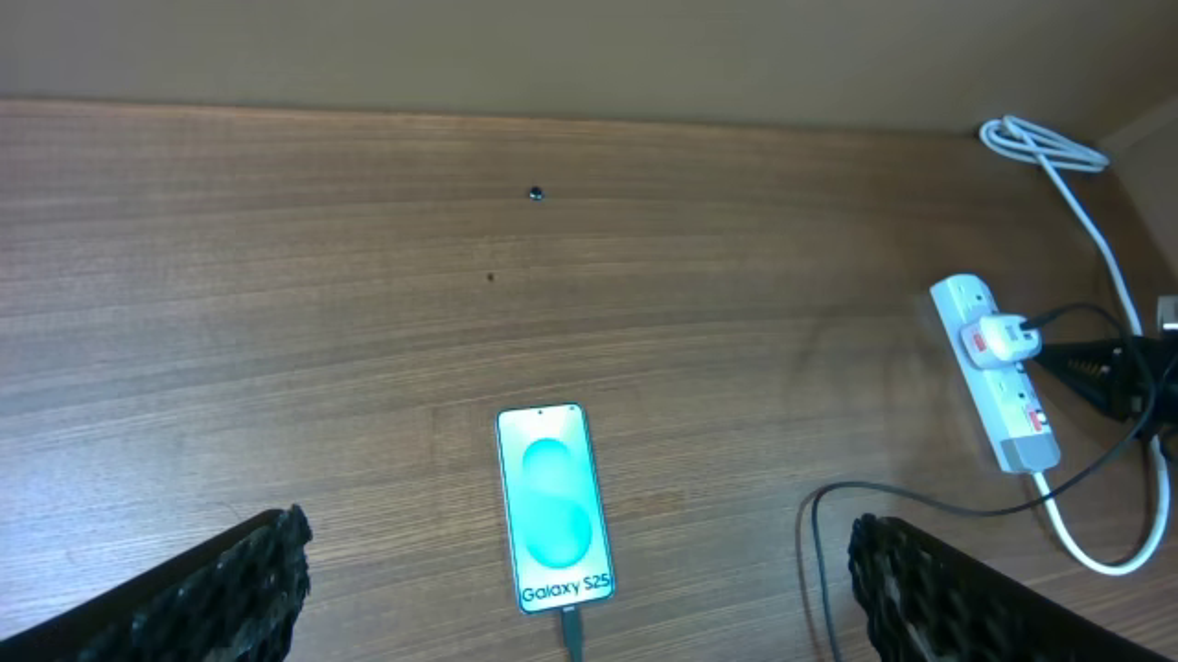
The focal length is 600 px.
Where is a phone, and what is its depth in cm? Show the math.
Pixel: (558, 539)
Edges: (539, 407), (567, 604)
Apparent span = √((567 - 539)² + (604 - 407)²) = 199 px
Real span ≈ 14.2 cm
Depth = focal length · real span / apparent span = 600 · 14.2 / 199 = 42.8 cm
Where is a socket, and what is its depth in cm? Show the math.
Pixel: (1007, 405)
Edges: (968, 386), (1020, 363)
Apparent span = √((1020 - 968)² + (386 - 363)²) = 57 px
Real span ≈ 5.7 cm
Depth = focal length · real span / apparent span = 600 · 5.7 / 57 = 60.0 cm
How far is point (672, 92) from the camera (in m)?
0.595
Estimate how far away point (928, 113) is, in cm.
70.8
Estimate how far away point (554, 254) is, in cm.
53.0
